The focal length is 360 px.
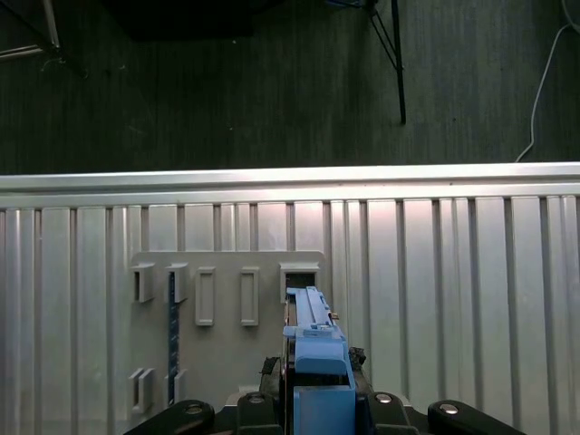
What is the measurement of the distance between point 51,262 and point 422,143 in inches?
45.27

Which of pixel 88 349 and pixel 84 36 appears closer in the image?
pixel 88 349

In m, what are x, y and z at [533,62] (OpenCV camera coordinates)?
(0.863, -0.566, 1.252)

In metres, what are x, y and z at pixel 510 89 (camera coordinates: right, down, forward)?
(0.778, -0.467, 1.244)

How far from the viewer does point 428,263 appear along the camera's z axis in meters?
0.387

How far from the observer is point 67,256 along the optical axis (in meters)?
0.386

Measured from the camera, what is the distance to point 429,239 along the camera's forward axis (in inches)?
15.30

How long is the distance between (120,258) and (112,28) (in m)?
1.194

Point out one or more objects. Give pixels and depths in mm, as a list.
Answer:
- fixture plate [227,362]: 375 mm
- disk [312,341]: 135 mm

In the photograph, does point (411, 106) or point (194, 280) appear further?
point (411, 106)

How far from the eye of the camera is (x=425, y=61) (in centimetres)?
124.4

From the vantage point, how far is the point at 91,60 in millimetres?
1235

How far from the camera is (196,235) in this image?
387 mm

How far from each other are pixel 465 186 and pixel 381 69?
3.245ft

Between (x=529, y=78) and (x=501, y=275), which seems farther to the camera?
(x=529, y=78)

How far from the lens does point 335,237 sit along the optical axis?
38.8cm

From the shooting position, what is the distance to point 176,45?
4.051ft

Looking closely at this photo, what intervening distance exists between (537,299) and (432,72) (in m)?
1.077
